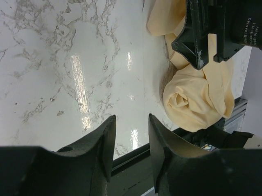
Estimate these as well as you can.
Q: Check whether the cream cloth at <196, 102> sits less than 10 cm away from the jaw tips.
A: no
